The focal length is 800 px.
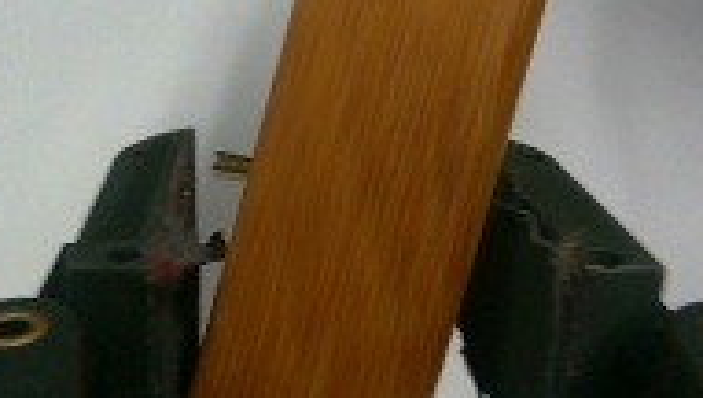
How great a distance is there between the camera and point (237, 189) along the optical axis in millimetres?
287

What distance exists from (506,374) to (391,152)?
0.03 metres

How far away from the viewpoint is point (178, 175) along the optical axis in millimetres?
95

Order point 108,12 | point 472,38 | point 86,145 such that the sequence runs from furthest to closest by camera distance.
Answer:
point 108,12
point 86,145
point 472,38

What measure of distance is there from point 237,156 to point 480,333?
0.20 m

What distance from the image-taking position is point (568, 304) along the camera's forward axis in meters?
0.08

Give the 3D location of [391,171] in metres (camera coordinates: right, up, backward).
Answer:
(0.004, 0.003, -0.082)

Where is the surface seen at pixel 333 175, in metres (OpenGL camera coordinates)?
(-0.002, 0.002, -0.082)

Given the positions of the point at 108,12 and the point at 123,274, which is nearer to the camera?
the point at 123,274

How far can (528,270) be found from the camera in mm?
84

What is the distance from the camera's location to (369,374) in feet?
0.27

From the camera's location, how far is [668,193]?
0.29 metres

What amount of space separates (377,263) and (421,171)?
0.034ft

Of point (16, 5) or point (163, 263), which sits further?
point (16, 5)

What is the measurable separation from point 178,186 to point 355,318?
28 millimetres

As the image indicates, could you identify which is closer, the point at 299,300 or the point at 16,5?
the point at 299,300

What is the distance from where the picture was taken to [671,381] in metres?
0.07

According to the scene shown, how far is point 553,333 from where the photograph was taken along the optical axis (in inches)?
3.11

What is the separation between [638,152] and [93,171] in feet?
0.65

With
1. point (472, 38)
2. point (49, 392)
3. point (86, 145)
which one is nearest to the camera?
point (49, 392)

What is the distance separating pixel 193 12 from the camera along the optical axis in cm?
34.6

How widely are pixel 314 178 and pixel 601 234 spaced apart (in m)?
0.03

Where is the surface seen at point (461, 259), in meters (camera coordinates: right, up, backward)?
(0.011, -0.006, -0.082)
